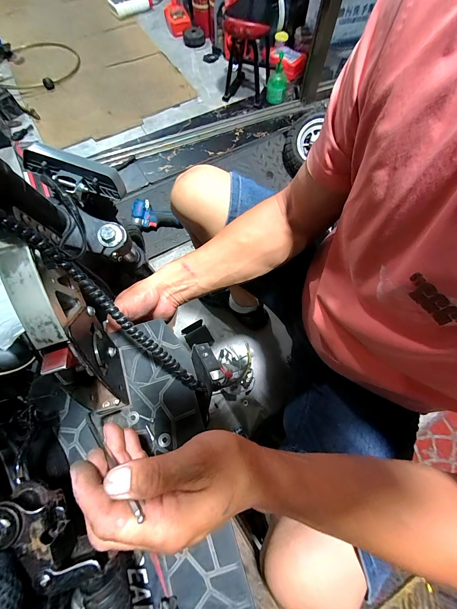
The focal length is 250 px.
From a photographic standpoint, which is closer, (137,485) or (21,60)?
(137,485)

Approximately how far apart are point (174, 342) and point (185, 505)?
0.688ft

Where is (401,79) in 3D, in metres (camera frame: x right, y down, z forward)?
(0.128, -0.167, 0.183)

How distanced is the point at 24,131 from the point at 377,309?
4.946ft

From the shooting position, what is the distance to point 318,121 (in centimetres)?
94.7

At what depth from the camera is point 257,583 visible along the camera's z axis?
1.066 ft

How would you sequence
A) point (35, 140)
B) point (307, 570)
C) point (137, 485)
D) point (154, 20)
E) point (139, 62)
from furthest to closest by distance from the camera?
point (154, 20) > point (139, 62) > point (35, 140) > point (307, 570) > point (137, 485)

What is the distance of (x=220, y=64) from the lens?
1231 millimetres

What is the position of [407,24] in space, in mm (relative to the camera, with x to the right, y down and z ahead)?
(124, -195, 171)

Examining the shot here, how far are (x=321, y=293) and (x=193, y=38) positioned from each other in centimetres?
166.0

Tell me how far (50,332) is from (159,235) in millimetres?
762

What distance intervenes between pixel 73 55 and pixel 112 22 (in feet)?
1.033

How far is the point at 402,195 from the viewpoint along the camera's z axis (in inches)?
8.02

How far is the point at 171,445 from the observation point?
1.015 ft

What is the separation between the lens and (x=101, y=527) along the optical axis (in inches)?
6.46

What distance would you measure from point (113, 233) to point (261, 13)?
1.342 meters

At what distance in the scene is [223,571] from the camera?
27.0 centimetres

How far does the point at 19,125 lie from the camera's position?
3.521 ft

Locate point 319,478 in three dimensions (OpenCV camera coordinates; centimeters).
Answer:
(8.2, 15.5, 22.1)

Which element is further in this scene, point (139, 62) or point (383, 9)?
point (139, 62)

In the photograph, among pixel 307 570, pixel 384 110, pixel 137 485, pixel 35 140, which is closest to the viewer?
pixel 137 485

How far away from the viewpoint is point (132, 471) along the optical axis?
0.179 m

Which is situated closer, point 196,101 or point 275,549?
point 275,549
